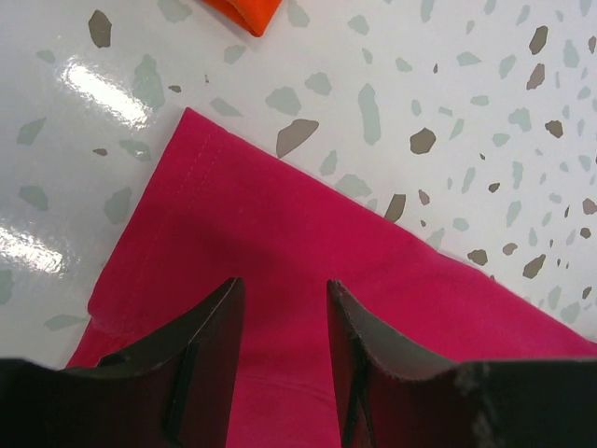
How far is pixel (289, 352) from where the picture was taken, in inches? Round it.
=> 7 in.
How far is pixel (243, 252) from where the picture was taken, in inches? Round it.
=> 7 in.
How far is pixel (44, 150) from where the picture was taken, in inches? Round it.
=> 6 in.
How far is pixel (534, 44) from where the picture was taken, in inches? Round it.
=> 9 in.
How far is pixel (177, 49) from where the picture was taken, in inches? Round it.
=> 6 in.
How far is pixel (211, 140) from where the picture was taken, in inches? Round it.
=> 6 in.
